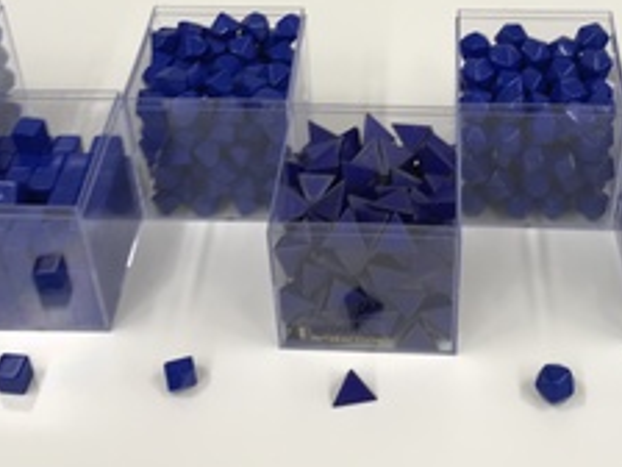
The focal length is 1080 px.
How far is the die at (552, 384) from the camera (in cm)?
62.1
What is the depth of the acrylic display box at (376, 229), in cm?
65.7
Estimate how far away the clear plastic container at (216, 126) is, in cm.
73.9
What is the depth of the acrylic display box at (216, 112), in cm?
73.9
